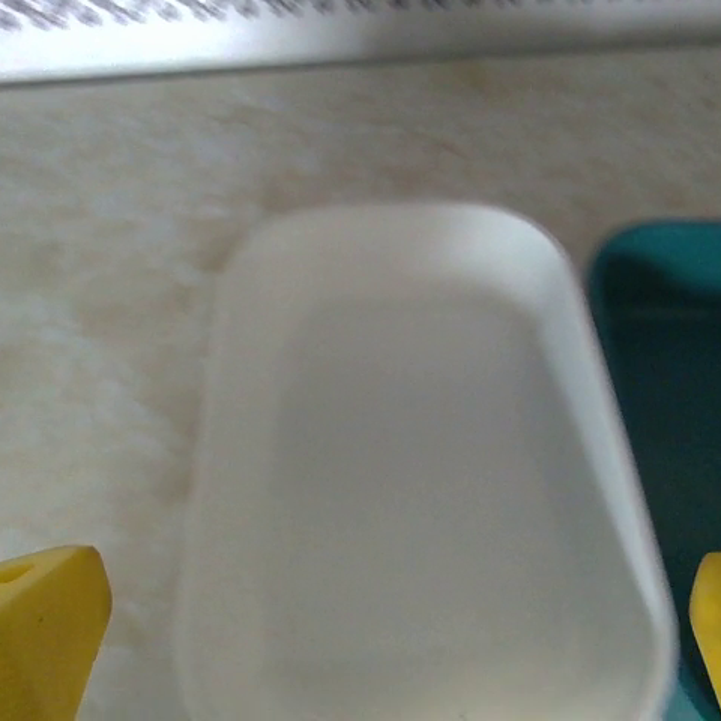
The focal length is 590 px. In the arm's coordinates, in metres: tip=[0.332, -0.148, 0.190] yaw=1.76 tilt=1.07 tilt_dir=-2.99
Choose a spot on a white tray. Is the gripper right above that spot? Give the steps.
White tray: pixel (406, 494)
Going straight down, the gripper lands at: (370, 699)
Gap right in the image ≈ 0.015 m
Gap up in the image ≈ 0.087 m
Image right, in the arm's axes = (cos(yaw), sin(yaw)) = (cos(1.76), sin(1.76)) = (-0.188, 0.982)
Image up, in the arm's axes = (-sin(yaw), cos(yaw)) = (-0.982, -0.188)
Move = gap right * image right + gap up * image up = 0.015 * (-0.188, 0.982) + 0.087 * (-0.982, -0.188) = (-0.088, -0.002) m
Target = tip + move = (0.332, -0.148) + (-0.088, -0.002) = (0.244, -0.150) m
Length of the move = sqrt((-0.088)^2 + (-0.002)^2) = 0.088 m
Lined up (within 0.02 m)? 0.088 >= 0.02, so no
